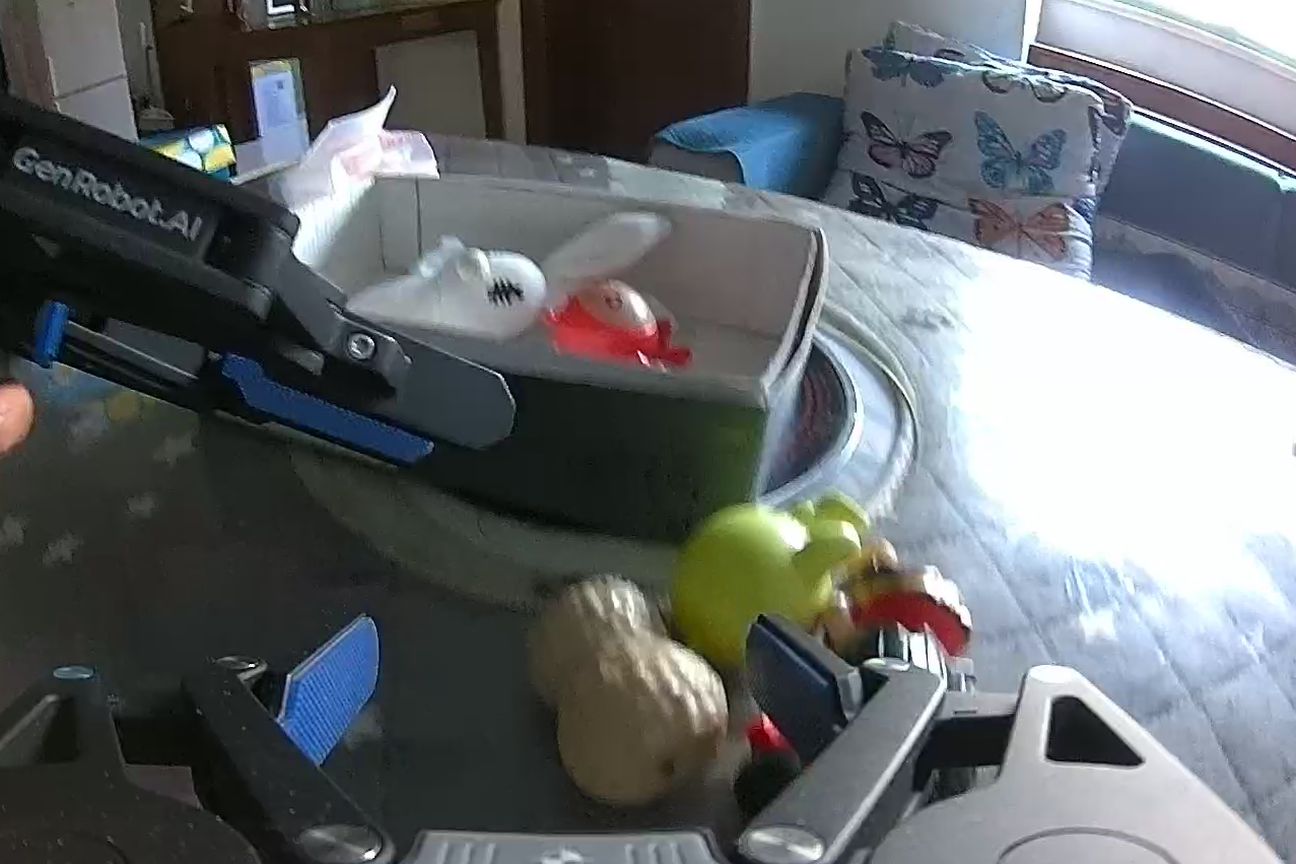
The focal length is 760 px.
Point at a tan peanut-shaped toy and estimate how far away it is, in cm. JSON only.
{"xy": [633, 705], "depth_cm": 17.5}
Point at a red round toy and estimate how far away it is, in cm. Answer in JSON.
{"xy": [613, 329], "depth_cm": 33.2}
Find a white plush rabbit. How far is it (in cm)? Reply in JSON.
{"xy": [481, 288], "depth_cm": 36.6}
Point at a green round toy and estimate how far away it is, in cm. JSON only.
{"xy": [740, 573], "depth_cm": 20.5}
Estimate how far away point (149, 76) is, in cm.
376.3
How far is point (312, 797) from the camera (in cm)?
6.1
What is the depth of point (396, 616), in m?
0.25
